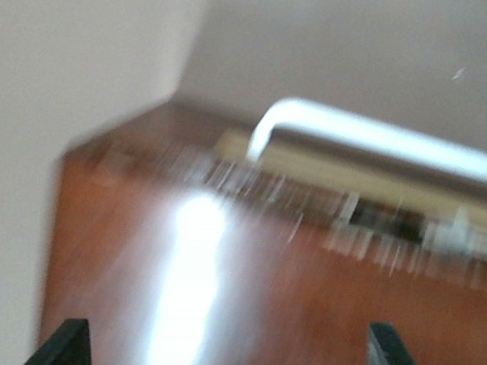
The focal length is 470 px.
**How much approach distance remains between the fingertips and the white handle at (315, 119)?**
Approximately 12.1 centimeters.

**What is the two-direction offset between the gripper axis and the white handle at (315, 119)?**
Right 4.4 centimeters, then up 8.0 centimeters.

